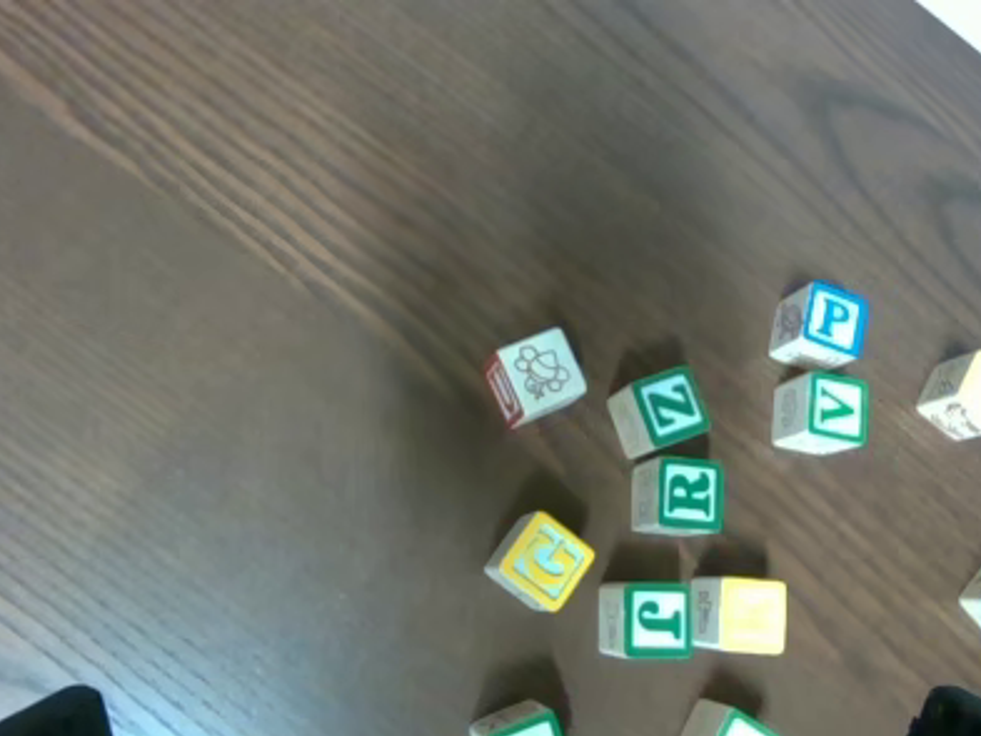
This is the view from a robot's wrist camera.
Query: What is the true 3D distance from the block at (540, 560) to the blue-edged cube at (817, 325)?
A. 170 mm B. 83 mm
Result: A
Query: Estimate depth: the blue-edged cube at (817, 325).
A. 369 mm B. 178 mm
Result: A
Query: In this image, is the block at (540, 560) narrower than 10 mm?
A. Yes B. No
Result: B
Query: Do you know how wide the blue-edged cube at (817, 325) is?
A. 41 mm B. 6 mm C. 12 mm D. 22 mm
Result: A
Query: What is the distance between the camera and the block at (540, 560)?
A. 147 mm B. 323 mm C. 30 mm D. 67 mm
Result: B
